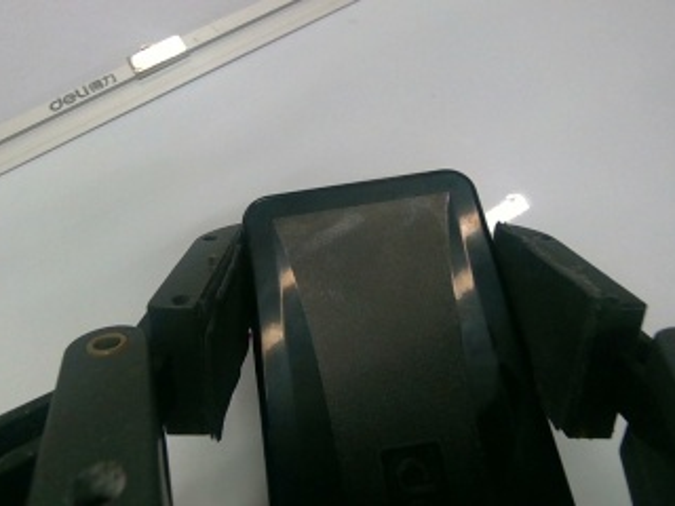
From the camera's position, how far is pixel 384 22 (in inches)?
6.39

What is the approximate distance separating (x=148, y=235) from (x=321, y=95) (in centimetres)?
7.0

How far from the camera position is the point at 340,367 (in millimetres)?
78

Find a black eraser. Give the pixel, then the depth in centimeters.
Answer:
(372,348), 8.0 centimeters

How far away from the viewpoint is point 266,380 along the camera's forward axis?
0.256 ft

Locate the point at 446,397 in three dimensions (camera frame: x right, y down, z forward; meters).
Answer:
(0.018, 0.024, 0.076)

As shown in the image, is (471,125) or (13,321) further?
(471,125)

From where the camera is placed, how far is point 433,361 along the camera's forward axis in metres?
0.08

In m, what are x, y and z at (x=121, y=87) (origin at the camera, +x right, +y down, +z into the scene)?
(-0.069, -0.053, 0.142)

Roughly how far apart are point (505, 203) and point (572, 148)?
30mm

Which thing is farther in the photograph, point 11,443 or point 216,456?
point 216,456

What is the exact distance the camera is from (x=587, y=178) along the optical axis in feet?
0.46

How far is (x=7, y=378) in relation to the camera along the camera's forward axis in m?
0.12

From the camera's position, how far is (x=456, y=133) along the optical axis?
14.6 centimetres

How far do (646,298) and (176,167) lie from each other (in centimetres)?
13.8

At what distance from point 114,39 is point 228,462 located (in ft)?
0.51

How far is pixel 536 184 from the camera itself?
0.455 feet

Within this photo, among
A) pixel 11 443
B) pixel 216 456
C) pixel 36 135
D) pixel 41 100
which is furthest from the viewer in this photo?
pixel 41 100
